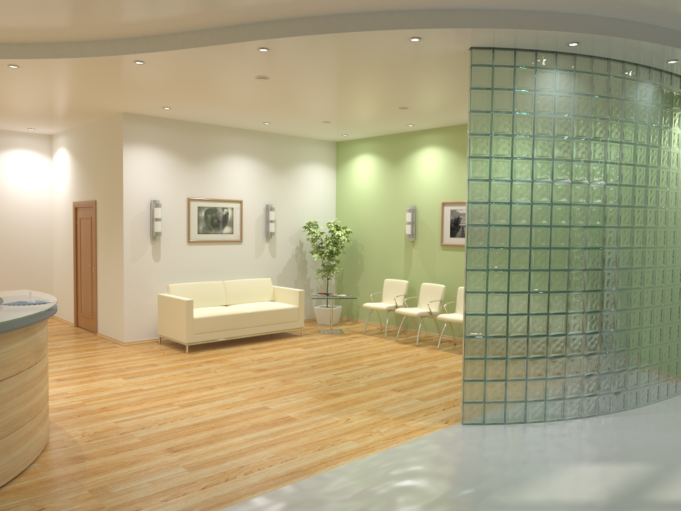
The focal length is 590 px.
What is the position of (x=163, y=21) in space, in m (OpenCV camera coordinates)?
(-1.51, -1.99, 5.03)

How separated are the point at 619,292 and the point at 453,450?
2.34m

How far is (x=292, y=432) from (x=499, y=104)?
3381 mm

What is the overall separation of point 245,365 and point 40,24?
4.34 meters

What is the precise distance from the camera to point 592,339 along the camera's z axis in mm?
5550

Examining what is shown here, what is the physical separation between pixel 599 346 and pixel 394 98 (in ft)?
12.2

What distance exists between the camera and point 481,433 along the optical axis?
5.11 metres

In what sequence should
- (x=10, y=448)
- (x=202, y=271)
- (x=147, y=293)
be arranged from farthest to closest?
(x=202, y=271), (x=147, y=293), (x=10, y=448)

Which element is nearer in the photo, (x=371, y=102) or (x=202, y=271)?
(x=371, y=102)

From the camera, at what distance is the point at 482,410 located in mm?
5329

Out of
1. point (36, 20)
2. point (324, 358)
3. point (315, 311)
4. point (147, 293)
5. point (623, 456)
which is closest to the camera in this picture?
point (623, 456)

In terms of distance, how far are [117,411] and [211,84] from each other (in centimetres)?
363

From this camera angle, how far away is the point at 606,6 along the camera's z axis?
14.9 feet

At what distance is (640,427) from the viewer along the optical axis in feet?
17.5

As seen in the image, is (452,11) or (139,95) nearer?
(452,11)

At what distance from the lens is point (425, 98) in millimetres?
7215

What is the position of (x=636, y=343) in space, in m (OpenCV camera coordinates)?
(2.93, 0.87, 5.84)

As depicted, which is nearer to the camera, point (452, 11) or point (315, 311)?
point (452, 11)

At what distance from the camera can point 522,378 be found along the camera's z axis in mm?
5355

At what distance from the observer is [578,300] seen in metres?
5.47

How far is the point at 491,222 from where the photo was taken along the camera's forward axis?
5238mm

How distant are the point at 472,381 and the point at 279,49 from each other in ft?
11.3

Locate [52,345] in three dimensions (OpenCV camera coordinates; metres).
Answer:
(-4.14, 1.30, 8.49)
